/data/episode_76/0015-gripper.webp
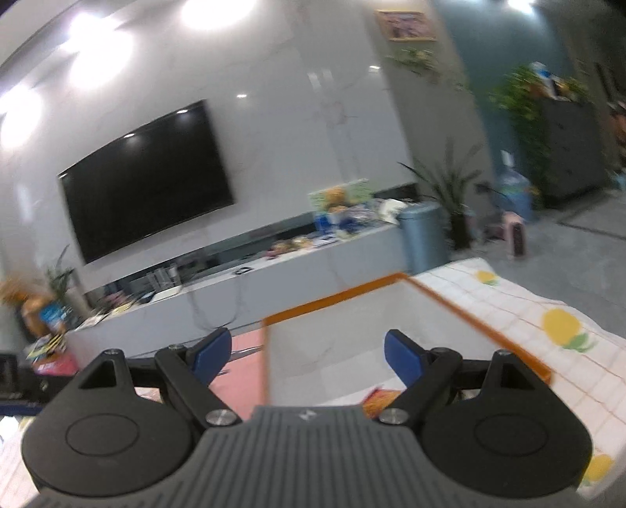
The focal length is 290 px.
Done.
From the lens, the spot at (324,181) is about 1.79 m away.
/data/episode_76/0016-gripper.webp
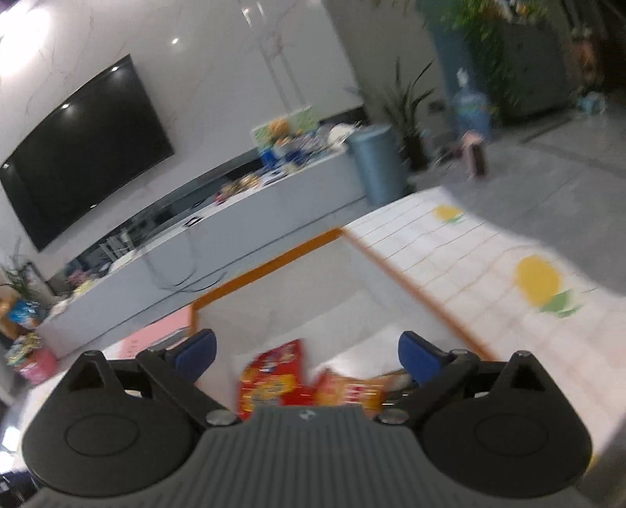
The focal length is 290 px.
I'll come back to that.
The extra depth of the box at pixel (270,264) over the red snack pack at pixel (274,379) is 0.05 m.
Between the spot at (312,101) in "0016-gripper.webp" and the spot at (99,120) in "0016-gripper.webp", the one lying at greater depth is the spot at (312,101) in "0016-gripper.webp".
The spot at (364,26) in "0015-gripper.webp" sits 1.55 m from the camera.
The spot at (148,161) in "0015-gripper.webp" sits 1.52 m from the camera.
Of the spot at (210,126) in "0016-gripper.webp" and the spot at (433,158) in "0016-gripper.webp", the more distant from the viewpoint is the spot at (433,158) in "0016-gripper.webp".
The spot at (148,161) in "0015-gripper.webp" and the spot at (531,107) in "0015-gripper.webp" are 2.83 m apart.
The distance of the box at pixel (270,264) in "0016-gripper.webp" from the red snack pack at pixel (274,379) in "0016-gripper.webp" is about 0.14 m.
